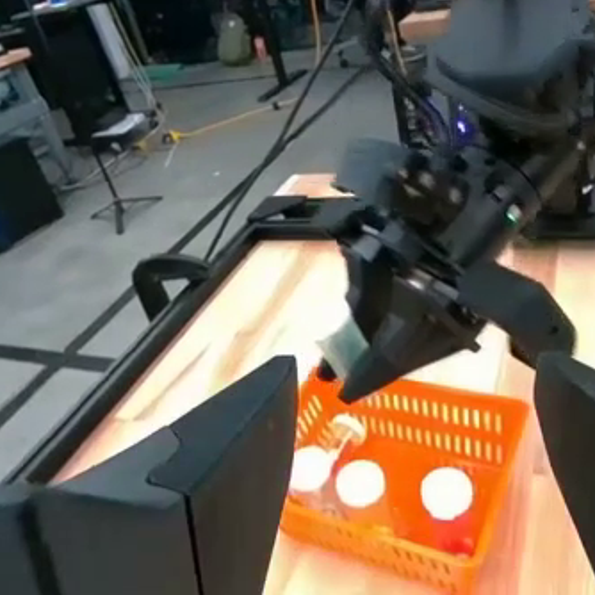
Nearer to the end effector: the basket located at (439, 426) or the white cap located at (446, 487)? My pick is the white cap.
